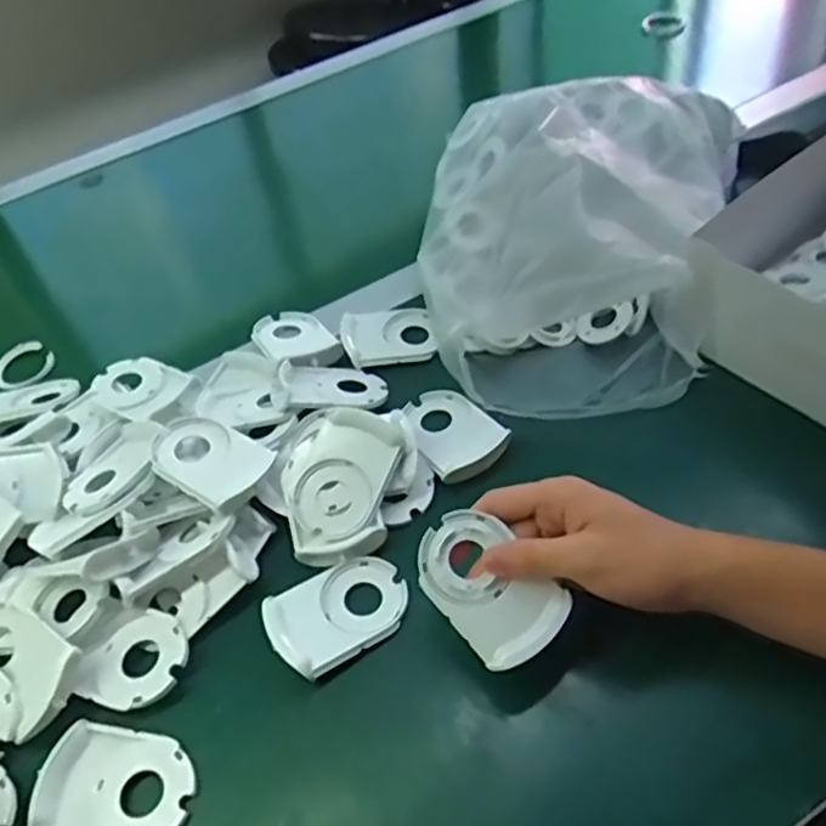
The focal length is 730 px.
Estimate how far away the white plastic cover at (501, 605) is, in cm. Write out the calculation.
Edge pixels: (430, 527), (542, 649)
Physical size ≈ 9.0 cm
Size in the image = √((542 - 430)² + (649 - 527)²) = 166 px
Depth = focal length · physical size / size in the image = 730 · 9.0 / 166 = 39.6 cm
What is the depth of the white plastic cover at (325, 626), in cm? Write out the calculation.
Edge pixels: (271, 646), (406, 583)
Physical size ≈ 8.9 cm
Size in the image = √((406 - 271)² + (646 - 583)²) = 149 px
Depth = focal length · physical size / size in the image = 730 · 8.9 / 149 = 43.6 cm
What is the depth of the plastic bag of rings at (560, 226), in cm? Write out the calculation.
Edge pixels: (578, 80), (578, 418)
Physical size ≈ 26.0 cm
Size in the image = 418 - 80 = 338 px
Depth = focal length · physical size / size in the image = 730 · 26.0 / 338 = 56.2 cm
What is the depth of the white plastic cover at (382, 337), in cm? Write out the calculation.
Edge pixels: (341, 341), (433, 333)
Physical size ≈ 7.4 cm
Size in the image = √((433 - 341)² + (341 - 333)²) = 92 px
Depth = focal length · physical size / size in the image = 730 · 7.4 / 92 = 58.7 cm
